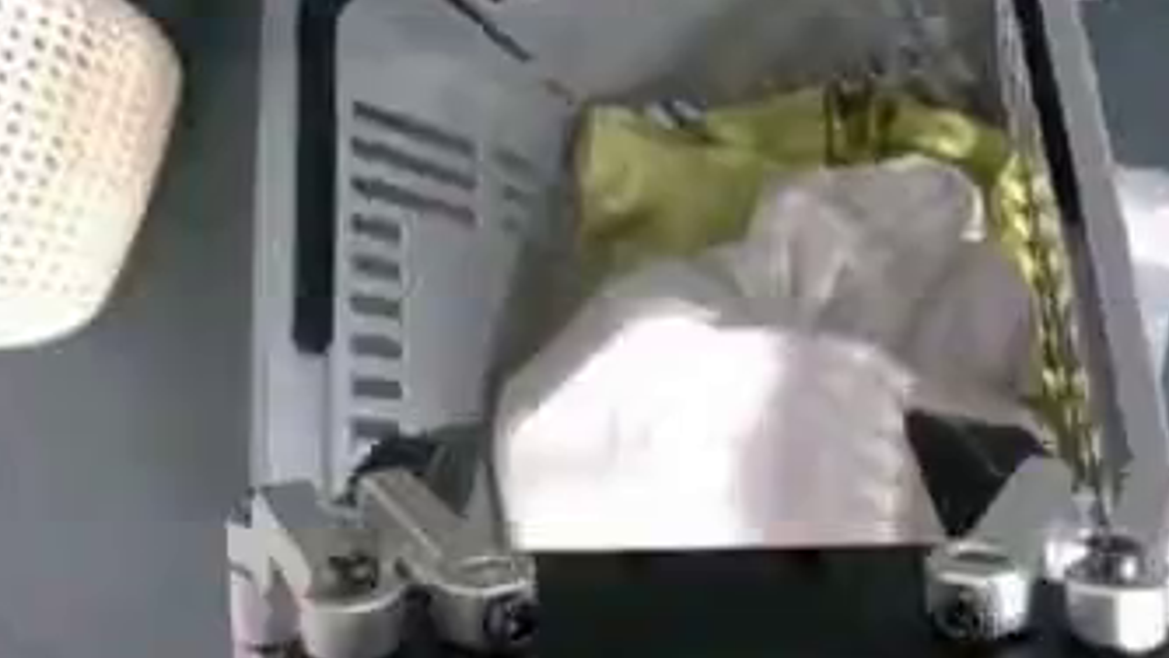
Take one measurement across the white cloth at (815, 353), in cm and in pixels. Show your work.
Physical size ≈ 17.7 cm
Edges: (534, 360), (1031, 348)
Apparent size = √((1031 − 534)² + (360 − 348)²) = 497 px
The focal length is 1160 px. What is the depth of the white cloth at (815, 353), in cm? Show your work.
Depth = focal length × physical size / apparent size = 1160 × 17.7 / 497 = 41.3 cm
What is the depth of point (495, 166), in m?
0.487
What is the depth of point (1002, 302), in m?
0.410
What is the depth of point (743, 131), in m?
0.493
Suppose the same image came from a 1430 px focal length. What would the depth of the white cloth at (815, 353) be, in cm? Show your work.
Depth = focal length × physical size / apparent size = 1430 × 17.7 / 497 = 50.9 cm
